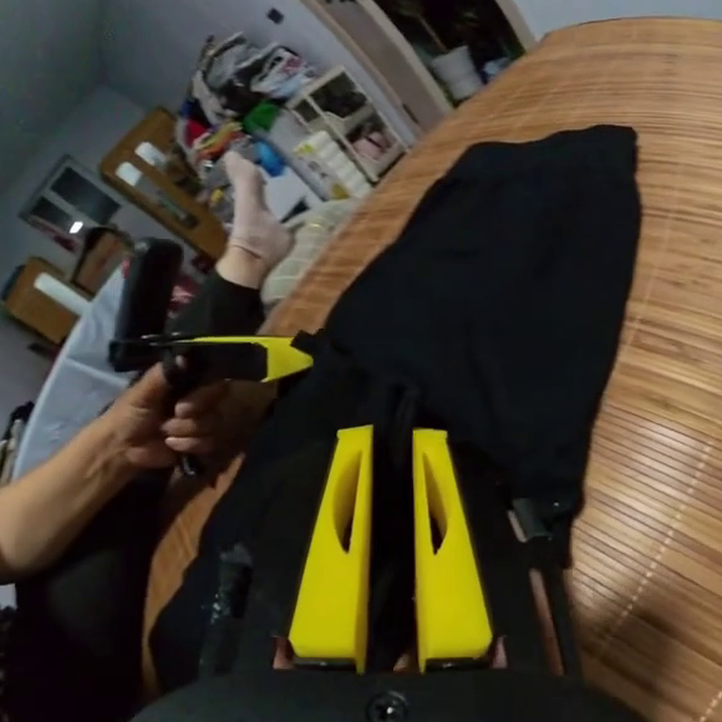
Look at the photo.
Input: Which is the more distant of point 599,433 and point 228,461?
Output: point 228,461
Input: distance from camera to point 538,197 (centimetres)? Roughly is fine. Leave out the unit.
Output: 27
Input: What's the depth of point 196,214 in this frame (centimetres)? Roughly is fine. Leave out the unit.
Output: 398
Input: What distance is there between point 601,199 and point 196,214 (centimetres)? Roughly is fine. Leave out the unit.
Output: 467
